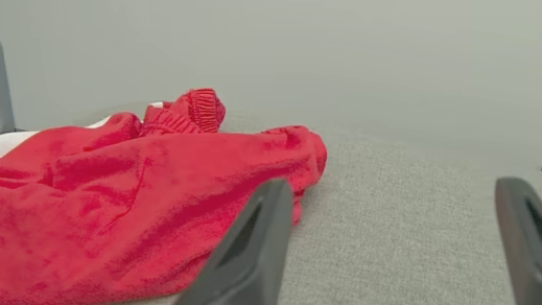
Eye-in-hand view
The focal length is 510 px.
<question>what is distance of pixel (458,171) to the camera</question>
<answer>0.419 metres</answer>
<question>If you measured straight from pixel (503,0) to pixel (458,171) with a ruler, what would you get?</question>
<answer>0.388 metres</answer>
<question>How far from the camera would you say pixel (356,14) is?</question>
<answer>0.755 metres</answer>
<question>What's the distance to pixel (431,77) from the camera position?</question>
<answer>0.761 metres</answer>
<question>Depth reading at pixel (501,118)?</question>
<answer>0.754 metres</answer>
<question>Let me know the depth of pixel (51,75).</question>
<answer>0.972 metres</answer>
<question>What's the depth to pixel (330,228)?</question>
<answer>0.338 metres</answer>
